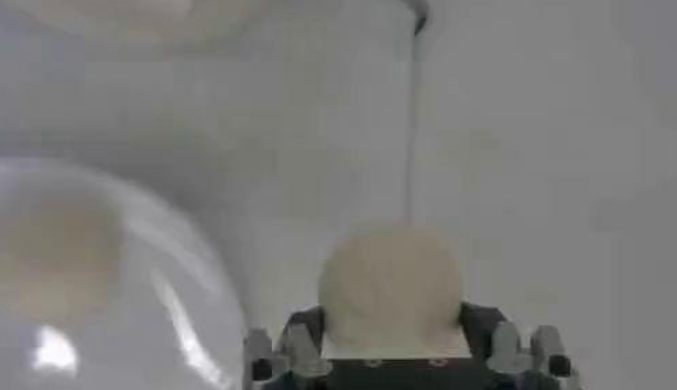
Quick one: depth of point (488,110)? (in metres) around 0.466 m
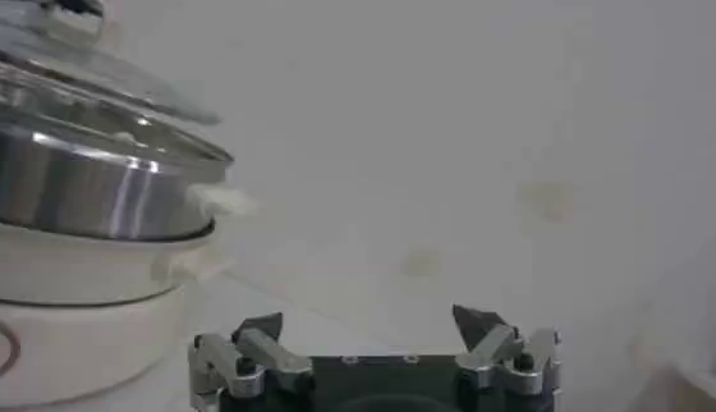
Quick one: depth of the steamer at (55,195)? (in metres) around 0.277 m
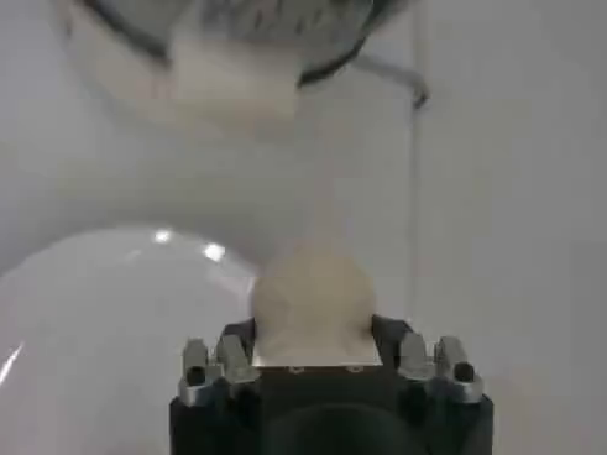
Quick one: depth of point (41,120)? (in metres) around 0.380 m
